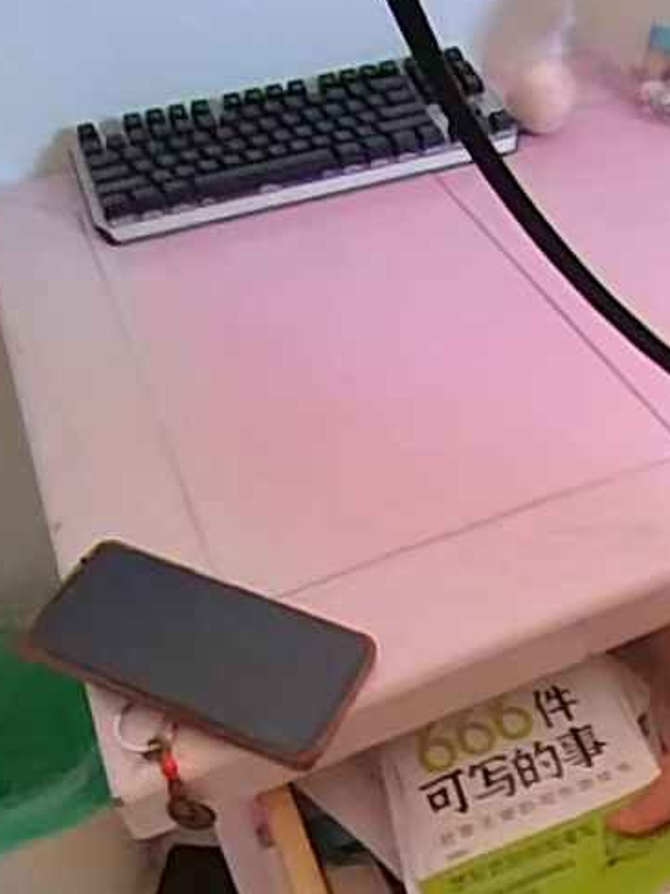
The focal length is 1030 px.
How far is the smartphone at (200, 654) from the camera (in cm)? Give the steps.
Edge pixels: (51, 595), (347, 712)
Real size across the line of sight ≈ 15.7 cm
Size in pixels = √((347 - 51)² + (712 - 595)²) = 318 px
Depth = focal length × real size / size in pixels = 1030 × 15.7 / 318 = 50.9 cm
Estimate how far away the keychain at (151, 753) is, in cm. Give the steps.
Edge pixels: (120, 704), (185, 794)
Real size across the line of sight ≈ 5.2 cm
Size in pixels = √((185 - 120)² + (794 - 704)²) = 111 px
Depth = focal length × real size / size in pixels = 1030 × 5.2 / 111 = 48.3 cm
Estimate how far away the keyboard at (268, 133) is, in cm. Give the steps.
Edge pixels: (82, 187), (493, 93)
Real size across the line of sight ≈ 35.4 cm
Size in pixels = √((493 - 82)² + (187 - 93)²) = 422 px
Depth = focal length × real size / size in pixels = 1030 × 35.4 / 422 = 86.4 cm
